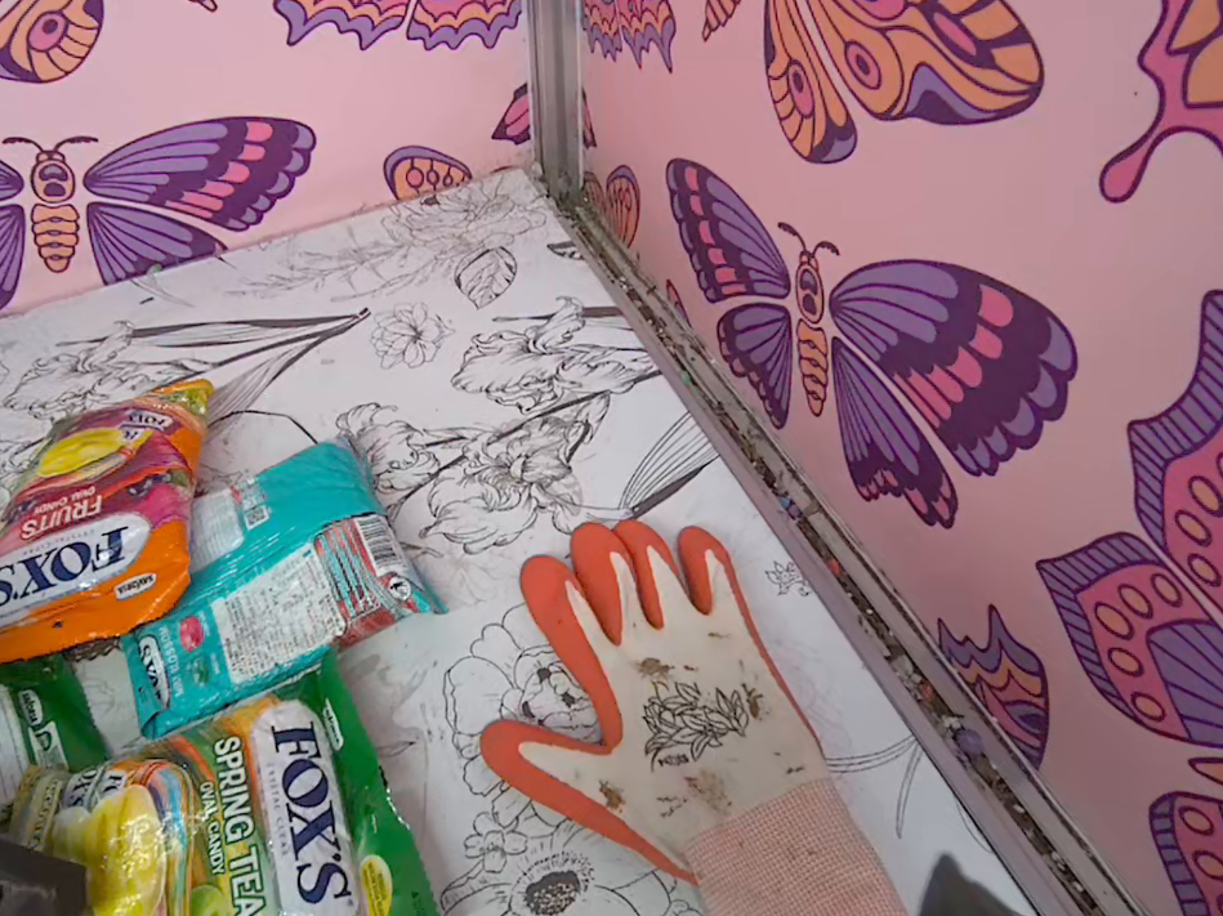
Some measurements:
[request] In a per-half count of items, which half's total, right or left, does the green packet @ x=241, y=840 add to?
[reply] left
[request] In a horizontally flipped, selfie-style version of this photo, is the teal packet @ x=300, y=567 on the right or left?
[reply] right
